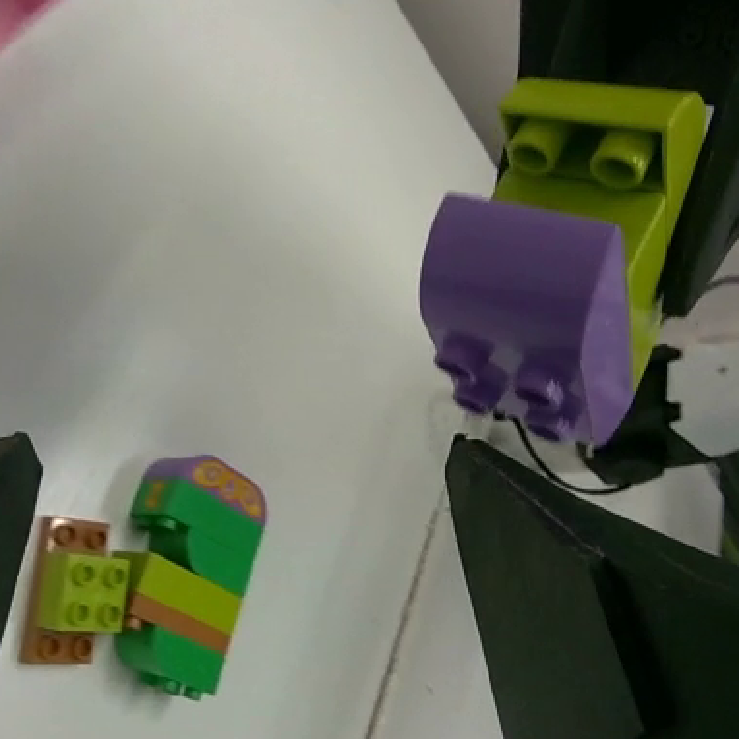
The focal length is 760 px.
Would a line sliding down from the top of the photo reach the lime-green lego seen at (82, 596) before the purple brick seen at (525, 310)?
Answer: no
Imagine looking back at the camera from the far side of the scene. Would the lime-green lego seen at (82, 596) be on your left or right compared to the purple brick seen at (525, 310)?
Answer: right
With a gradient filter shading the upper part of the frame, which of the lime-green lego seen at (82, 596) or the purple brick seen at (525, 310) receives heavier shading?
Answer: the purple brick
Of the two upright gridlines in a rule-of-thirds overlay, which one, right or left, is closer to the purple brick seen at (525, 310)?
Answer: right
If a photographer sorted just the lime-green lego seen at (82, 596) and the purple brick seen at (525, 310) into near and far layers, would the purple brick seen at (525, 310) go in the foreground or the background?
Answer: the foreground
